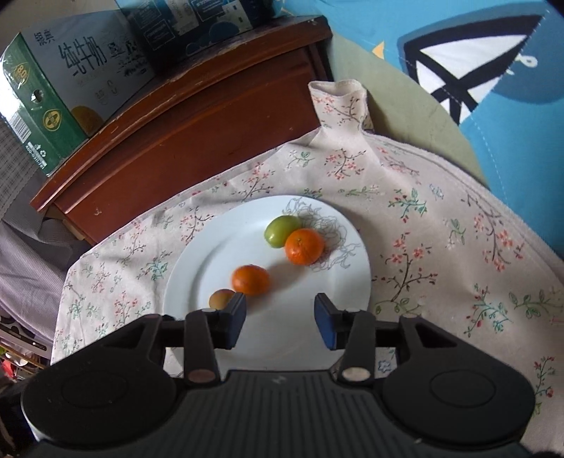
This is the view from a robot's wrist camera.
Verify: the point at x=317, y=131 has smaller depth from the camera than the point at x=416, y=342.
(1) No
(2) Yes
1
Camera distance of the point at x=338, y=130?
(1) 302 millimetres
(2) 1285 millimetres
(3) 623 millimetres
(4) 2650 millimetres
1
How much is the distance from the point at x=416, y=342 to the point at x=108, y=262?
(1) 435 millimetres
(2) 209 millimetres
1
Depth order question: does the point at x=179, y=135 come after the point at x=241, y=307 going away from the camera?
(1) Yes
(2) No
1
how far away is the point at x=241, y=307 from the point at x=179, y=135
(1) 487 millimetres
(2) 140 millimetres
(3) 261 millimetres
3
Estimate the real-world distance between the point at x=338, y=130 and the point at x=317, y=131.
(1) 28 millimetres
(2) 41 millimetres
2
